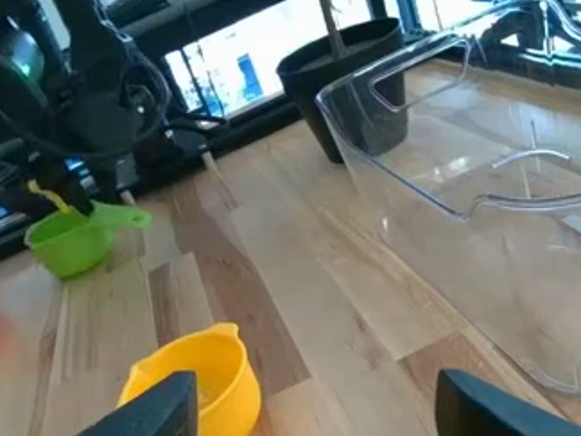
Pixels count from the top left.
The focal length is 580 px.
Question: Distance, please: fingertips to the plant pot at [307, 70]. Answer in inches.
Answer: Estimated at 17.5in.

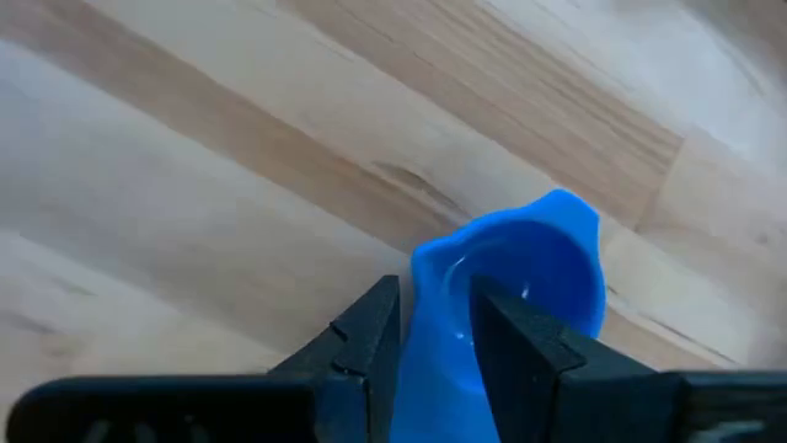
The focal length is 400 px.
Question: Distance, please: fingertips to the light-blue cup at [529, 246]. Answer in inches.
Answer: Estimated at 1.2in.

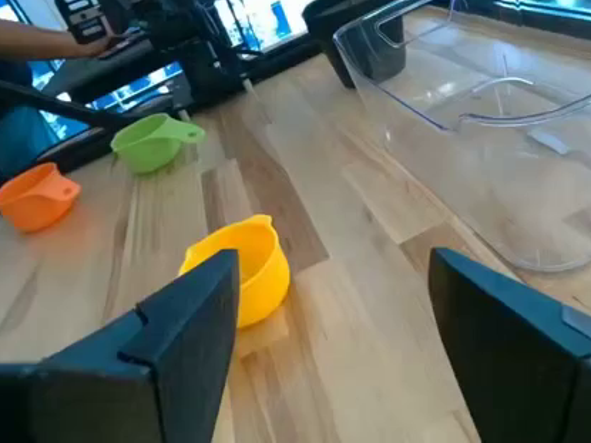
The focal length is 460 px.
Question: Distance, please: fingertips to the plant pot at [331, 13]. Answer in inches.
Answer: Estimated at 17.4in.

